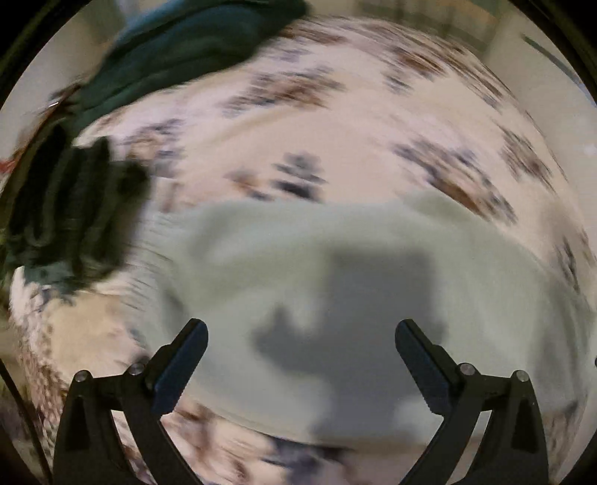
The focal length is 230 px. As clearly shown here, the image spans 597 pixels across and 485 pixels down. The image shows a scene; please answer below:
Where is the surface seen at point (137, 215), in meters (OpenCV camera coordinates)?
(-0.219, -0.047, 0.248)

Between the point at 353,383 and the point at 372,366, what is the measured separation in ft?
0.079

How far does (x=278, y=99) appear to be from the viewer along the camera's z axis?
0.357 metres

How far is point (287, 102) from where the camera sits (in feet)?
1.144

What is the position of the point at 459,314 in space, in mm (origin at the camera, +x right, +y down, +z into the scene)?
(166, 67, 186)

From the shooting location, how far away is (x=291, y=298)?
0.701 ft

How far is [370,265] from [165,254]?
0.774 feet

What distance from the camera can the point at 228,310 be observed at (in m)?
0.213

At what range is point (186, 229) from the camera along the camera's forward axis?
0.254 m

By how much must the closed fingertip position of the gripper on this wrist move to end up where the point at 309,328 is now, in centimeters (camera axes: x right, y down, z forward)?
(1.0, 3.7, 7.2)

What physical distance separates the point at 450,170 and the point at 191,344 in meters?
0.372

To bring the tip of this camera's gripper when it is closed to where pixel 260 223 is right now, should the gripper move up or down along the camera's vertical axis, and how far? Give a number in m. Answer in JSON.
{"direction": "up", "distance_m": 0.064}

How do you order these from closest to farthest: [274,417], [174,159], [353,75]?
1. [274,417]
2. [174,159]
3. [353,75]

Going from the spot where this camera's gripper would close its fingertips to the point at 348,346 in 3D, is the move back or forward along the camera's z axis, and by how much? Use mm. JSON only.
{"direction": "forward", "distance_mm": 63}

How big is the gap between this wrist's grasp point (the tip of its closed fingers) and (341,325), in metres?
0.088

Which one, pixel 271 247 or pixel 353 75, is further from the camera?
pixel 353 75

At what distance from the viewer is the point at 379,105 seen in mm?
335

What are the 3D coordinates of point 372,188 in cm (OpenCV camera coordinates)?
(9.2, -7.8, 26.5)

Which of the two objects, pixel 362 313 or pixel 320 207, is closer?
pixel 362 313

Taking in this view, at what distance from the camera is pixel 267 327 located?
0.675 ft

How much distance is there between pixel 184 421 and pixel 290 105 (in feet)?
1.619

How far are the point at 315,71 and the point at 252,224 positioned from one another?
41.8cm

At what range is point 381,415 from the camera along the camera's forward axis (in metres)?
0.165

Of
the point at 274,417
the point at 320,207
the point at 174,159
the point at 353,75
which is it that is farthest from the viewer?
the point at 353,75

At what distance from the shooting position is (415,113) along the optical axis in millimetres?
325

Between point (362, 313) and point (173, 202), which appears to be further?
point (173, 202)

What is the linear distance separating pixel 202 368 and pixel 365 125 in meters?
0.402
